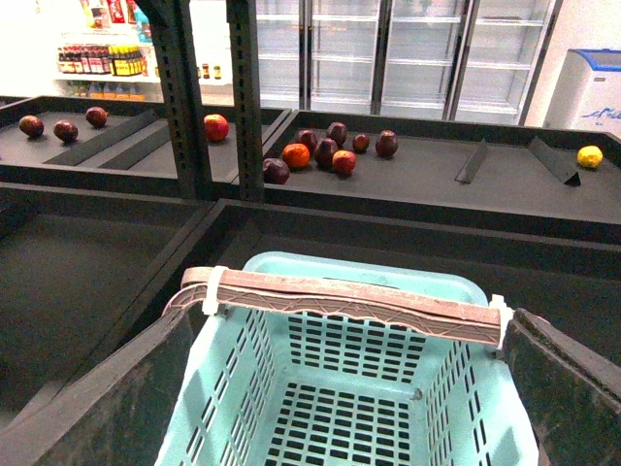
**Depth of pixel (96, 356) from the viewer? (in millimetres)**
521

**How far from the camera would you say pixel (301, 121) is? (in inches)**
65.1

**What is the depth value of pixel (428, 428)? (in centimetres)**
48.6

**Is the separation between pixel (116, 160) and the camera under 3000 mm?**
Yes

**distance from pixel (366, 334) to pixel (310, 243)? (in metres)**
0.408

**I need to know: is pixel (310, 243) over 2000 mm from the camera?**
No

